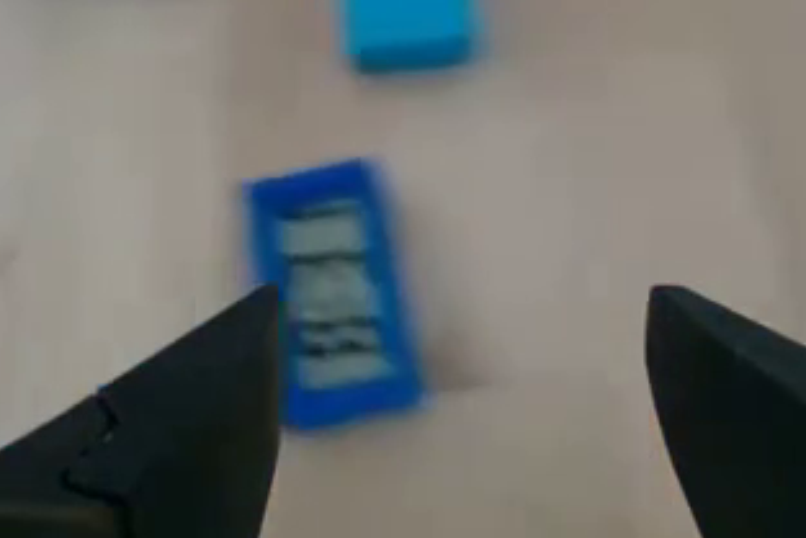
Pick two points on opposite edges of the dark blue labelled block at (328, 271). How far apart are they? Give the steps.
True span ≈ 6.1 cm
Opposite edges: (308, 171), (358, 418)
Span in the image = √((358 − 308)² + (418 − 171)²) = 252 px
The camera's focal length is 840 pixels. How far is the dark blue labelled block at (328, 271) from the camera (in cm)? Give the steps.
Distance from the camera = focal length × true span / span in the image = 840 × 6.1 / 252 = 20.3 cm
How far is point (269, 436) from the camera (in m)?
0.093
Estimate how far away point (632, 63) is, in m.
0.231
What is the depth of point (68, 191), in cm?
23.2
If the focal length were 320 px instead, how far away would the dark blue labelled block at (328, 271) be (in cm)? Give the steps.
Distance from the camera = focal length × true span / span in the image = 320 × 6.1 / 252 = 7.7 cm
